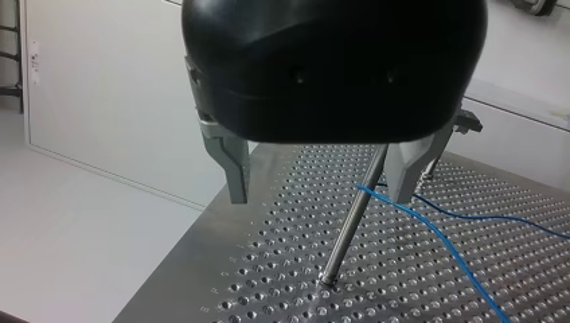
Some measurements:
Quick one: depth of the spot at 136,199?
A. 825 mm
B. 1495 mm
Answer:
B.
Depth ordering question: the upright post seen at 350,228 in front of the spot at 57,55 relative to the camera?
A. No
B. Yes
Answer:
B.
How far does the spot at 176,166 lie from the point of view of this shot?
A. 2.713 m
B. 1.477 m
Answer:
B.
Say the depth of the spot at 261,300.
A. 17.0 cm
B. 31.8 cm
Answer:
B.
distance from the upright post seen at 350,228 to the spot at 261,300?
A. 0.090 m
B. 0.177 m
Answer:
A.
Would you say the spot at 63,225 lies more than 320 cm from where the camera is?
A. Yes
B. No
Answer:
B.
